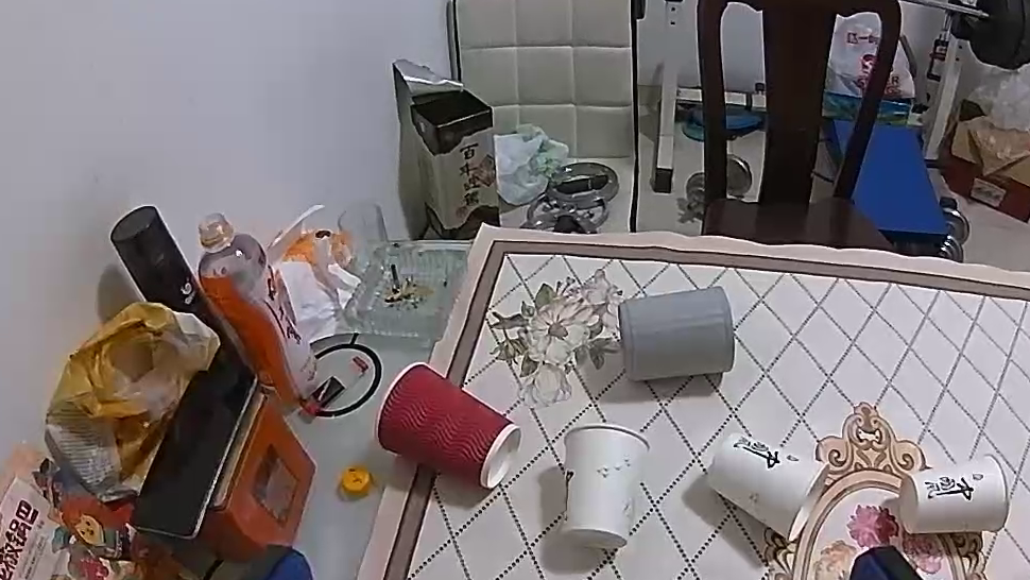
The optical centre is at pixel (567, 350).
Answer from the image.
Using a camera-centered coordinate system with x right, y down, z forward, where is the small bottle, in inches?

(-12.1, -2.9, 21.0)

